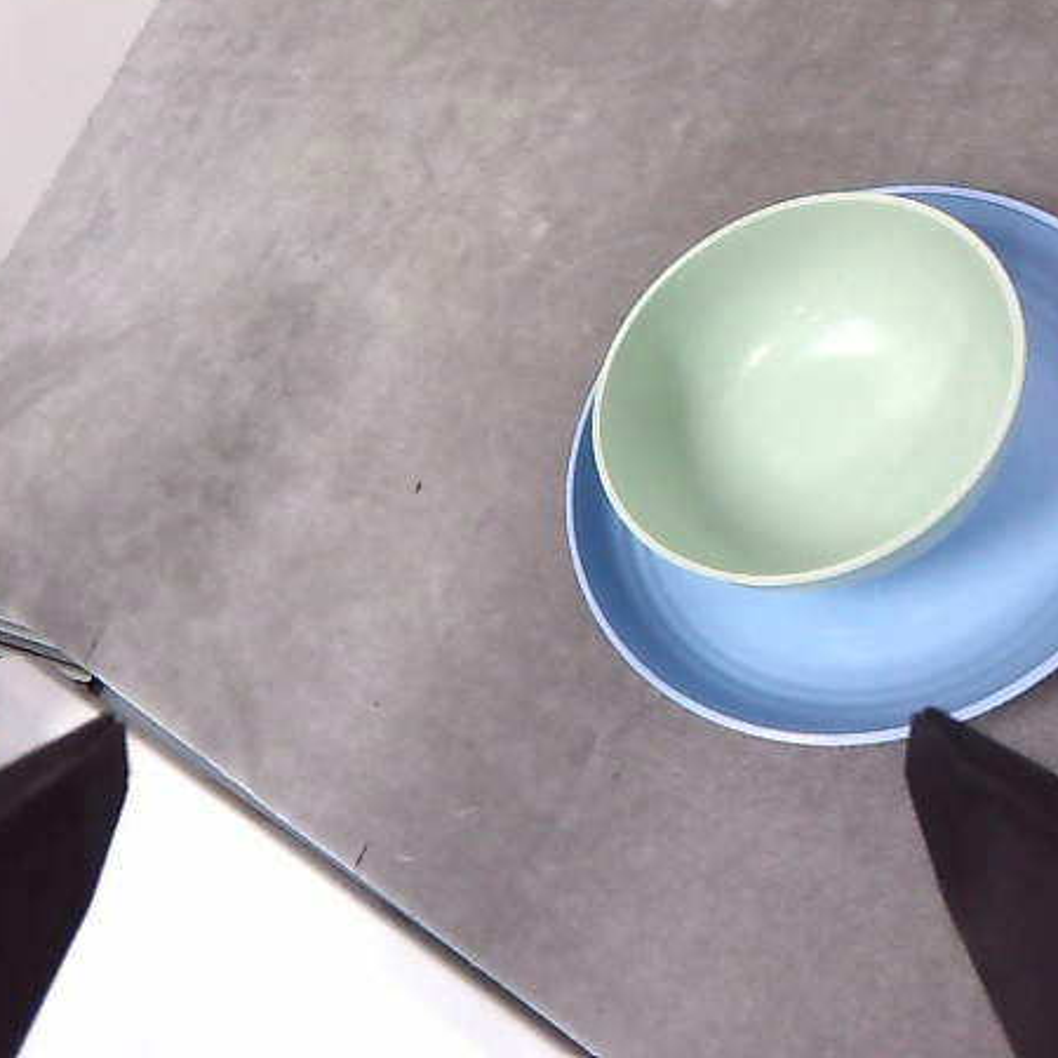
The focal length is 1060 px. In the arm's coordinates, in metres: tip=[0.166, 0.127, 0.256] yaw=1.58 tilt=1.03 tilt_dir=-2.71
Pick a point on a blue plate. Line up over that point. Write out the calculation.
Blue plate: at (960, 628)
Spot straight below the gripper: (997, 964)
Error right in the image ~ 0.011 m (measured in the arm's xy plane; from this camera angle, the point appears left of the landing spot)
Error up in the image ~ 0.094 m
Image right, in the arm's axes = (cos(yaw), sin(yaw)) = (cos(1.58), sin(1.58)) = (-0.009, 1.000)
Image up, in the arm's axes = (-sin(yaw), cos(yaw)) = (-1.000, -0.009)
Move = error right * image right + error up * image up = 0.011 * (-0.009, 1.000) + 0.094 * (-1.000, -0.009) = (-0.094, 0.010) m
New position = tip + move = (0.166, 0.127) + (-0.094, 0.010) = (0.072, 0.137) m
Distance to move = sqrt((-0.094)**2 + 0.010**2) = 0.095 m
Lined up already (within 0.02 m)? 0.095 >= 0.02, so no
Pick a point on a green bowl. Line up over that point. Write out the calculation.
Green bowl: at (809, 386)
Spot straight below the gripper: (997, 964)
Error right in the image ~ -0.020 m
Error up in the image ~ 0.193 m
Image right, in the arm's axes = (cos(yaw), sin(yaw)) = (cos(1.58), sin(1.58)) = (-0.009, 1.000)
Image up, in the arm's axes = (-sin(yaw), cos(yaw)) = (-1.000, -0.009)
Move = error right * image right + error up * image up = -0.020 * (-0.009, 1.000) + 0.193 * (-1.000, -0.009) = (-0.193, -0.022) m
New position = tip + move = (0.166, 0.127) + (-0.193, -0.022) = (-0.027, 0.105) m
Distance to move = sqrt((-0.193)**2 + (-0.022)**2) = 0.194 m
Lined up already (within 0.02 m)? 0.194 >= 0.02, so no
